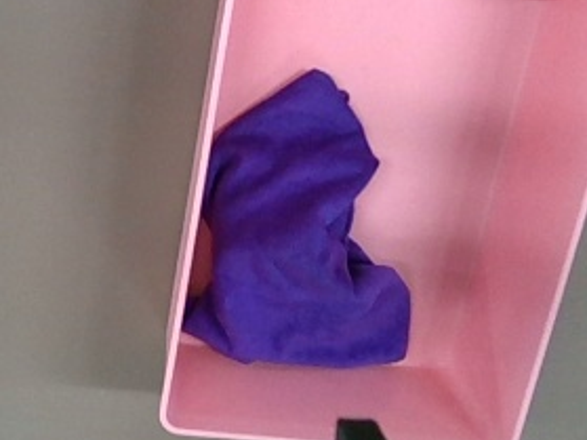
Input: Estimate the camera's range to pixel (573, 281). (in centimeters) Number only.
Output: 67.5
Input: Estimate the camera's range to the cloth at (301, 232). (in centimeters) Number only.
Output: 55.6
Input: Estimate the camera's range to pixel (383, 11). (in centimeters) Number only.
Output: 56.6
